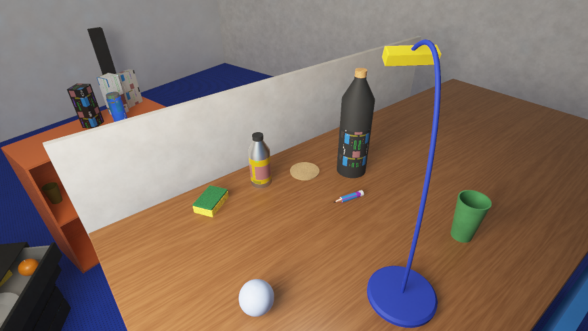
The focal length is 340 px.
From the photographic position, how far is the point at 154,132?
1.07 m

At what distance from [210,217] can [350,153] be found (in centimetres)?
41.8

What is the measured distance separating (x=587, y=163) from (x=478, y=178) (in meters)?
0.38

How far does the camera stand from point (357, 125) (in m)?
0.92

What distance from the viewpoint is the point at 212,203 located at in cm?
88.7

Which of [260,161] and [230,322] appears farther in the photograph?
[260,161]

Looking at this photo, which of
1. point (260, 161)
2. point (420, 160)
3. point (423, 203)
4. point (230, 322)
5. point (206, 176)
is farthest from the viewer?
point (206, 176)

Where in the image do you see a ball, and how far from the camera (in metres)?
(256, 297), 0.623 metres

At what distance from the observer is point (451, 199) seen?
0.93 metres

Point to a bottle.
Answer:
[355, 127]

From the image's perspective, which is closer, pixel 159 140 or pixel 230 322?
pixel 230 322

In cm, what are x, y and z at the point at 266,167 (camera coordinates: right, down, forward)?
(-7.5, 0.6, 95.0)

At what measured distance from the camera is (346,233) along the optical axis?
2.735 feet

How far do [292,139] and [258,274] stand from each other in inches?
31.98

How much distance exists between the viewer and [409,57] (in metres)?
0.57

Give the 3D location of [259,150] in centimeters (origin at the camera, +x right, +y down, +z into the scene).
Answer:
(-9.2, -4.1, 91.7)

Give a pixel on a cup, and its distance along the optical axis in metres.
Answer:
(469, 215), 0.751 metres

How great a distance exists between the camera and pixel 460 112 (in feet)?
4.46

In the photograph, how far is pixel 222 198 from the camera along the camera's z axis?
914mm

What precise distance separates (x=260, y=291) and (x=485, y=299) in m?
0.45
